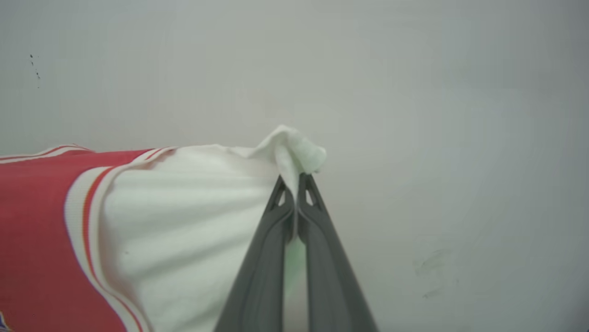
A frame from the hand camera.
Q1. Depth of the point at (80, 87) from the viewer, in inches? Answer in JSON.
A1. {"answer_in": 14}

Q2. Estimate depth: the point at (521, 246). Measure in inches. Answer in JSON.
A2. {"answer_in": 17}

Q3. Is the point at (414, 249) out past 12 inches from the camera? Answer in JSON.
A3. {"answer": true}

